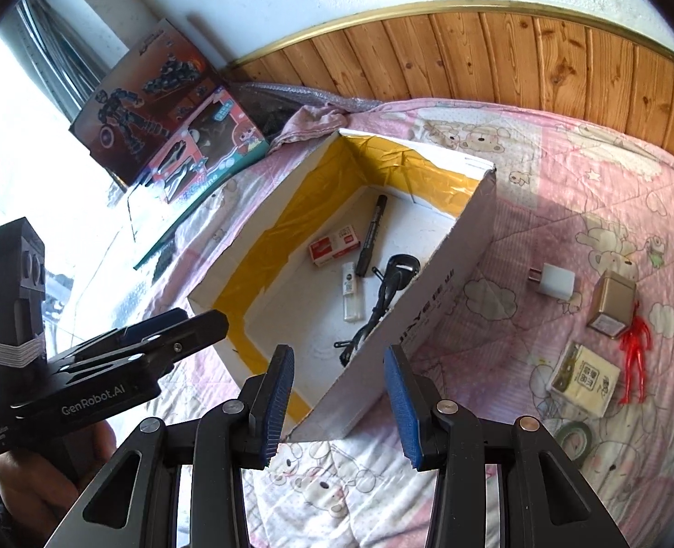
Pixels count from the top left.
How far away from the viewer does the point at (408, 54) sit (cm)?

~41.4 cm

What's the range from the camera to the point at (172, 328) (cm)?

~13.1 cm

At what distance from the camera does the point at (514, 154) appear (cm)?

~36.2 cm

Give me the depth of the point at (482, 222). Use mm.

~253 mm

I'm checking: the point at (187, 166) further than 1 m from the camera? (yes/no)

no

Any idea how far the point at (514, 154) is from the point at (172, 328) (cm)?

~48.9 cm

